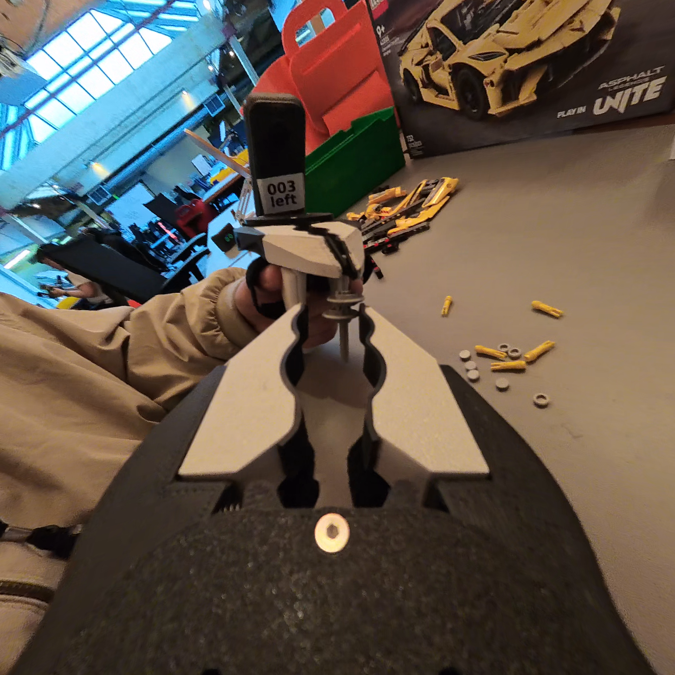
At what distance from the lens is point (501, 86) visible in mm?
374

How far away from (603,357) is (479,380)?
70 millimetres

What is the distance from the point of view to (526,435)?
164mm

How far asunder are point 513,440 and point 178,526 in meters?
0.076

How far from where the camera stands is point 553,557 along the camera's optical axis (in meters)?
0.050

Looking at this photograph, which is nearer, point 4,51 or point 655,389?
point 655,389

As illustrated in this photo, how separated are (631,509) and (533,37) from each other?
0.465 m

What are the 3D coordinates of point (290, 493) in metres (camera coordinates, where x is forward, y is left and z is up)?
(0.215, 0.036, -0.118)

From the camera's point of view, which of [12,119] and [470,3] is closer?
[470,3]

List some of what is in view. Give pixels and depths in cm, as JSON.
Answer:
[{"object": "grey axle", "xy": [344, 328], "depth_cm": 14.1}, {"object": "green bin", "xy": [354, 160], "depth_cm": 54.4}, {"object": "car-picture box", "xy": [511, 73], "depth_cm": 35.5}, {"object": "half-built yellow assembly", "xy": [405, 208], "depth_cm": 41.6}, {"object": "grey table", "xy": [547, 237], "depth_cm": 25.7}]

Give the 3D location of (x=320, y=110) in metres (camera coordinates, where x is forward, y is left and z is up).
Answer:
(0.668, 0.040, 0.535)

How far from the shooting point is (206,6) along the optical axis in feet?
15.773

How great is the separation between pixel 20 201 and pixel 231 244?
675.6cm

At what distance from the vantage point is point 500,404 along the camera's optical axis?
0.601 ft

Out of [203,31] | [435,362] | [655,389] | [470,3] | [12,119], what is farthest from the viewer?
[203,31]

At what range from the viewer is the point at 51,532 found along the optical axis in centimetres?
21.1

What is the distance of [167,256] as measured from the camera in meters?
4.740

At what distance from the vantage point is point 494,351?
0.205 meters
